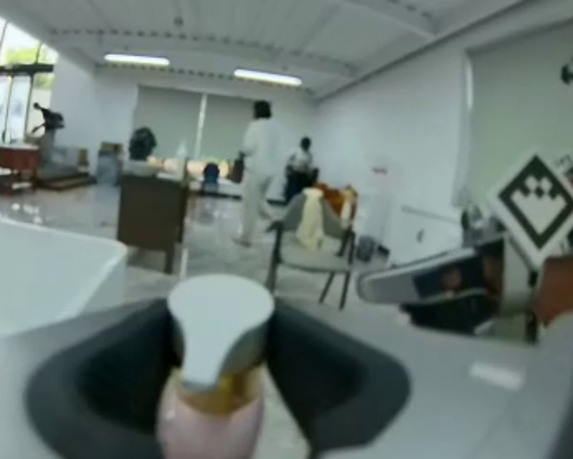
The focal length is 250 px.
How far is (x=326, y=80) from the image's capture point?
4.48m

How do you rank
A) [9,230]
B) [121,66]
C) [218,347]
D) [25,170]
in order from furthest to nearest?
[121,66], [25,170], [9,230], [218,347]

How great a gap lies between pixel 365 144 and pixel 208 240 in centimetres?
287.0

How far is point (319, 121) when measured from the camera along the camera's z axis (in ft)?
17.15

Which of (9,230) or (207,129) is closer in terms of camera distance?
(9,230)

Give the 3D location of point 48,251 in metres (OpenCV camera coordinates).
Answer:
(-0.909, 0.137, 0.709)

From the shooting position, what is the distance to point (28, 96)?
282.9cm

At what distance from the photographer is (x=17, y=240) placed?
0.65 metres

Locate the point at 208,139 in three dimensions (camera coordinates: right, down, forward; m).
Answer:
(-1.502, -1.788, 4.569)

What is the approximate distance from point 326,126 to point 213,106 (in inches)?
94.92

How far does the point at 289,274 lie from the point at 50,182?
404.8cm

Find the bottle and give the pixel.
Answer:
[213, 423]

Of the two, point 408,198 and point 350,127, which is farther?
point 350,127

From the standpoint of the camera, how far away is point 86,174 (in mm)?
3971

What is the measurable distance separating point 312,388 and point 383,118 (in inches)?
161.04

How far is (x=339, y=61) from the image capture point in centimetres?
373.2

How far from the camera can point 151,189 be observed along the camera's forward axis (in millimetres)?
1532

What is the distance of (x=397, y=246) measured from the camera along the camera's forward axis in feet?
8.63
